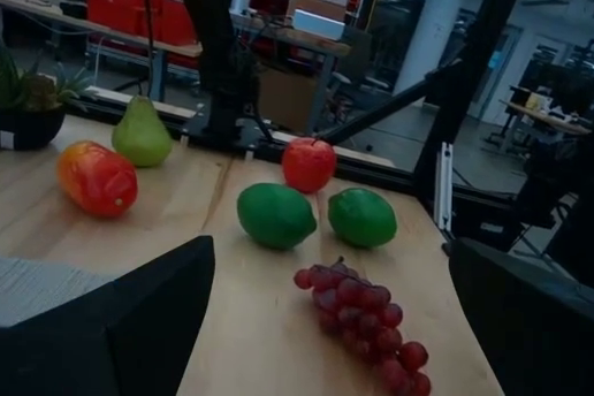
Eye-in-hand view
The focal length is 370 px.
**Question:** Compared to 100 mm, is the fruit located at (273, 207) wider?
**Answer:** no

**Question:** the depth at the spiky potted plant located at (15, 100)? (in mm) Just the number.
**Answer:** 415

**Question:** The fruit located at (273, 207) or the green pear located at (139, 138): which one is farther away from the camera?
**Answer:** green pear

